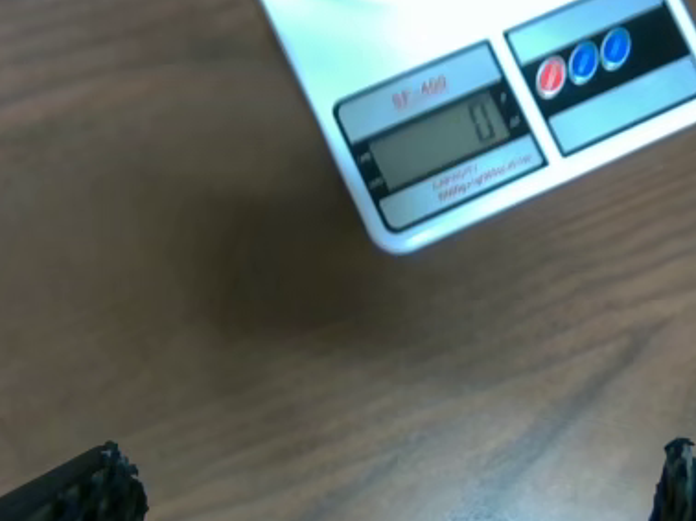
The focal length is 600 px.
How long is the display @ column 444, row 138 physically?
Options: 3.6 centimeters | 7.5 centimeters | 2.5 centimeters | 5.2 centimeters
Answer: 5.2 centimeters
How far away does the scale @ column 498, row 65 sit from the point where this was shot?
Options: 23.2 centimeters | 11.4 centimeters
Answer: 23.2 centimeters
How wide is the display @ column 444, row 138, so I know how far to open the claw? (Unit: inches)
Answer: 0.8 inches
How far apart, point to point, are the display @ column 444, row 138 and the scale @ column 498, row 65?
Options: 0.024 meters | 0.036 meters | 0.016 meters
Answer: 0.036 meters
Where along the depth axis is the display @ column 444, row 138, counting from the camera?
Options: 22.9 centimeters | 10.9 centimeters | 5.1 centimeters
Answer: 22.9 centimeters
